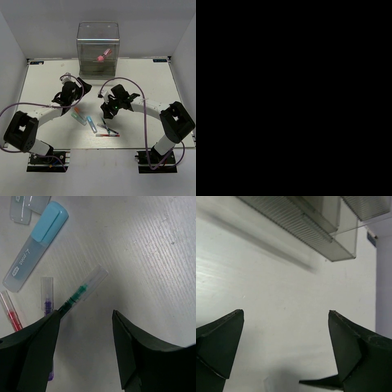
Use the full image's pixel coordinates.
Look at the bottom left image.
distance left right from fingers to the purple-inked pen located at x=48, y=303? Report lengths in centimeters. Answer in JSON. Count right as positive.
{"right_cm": -4.9}
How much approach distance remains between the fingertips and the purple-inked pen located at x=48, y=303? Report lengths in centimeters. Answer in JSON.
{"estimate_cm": 3.7}
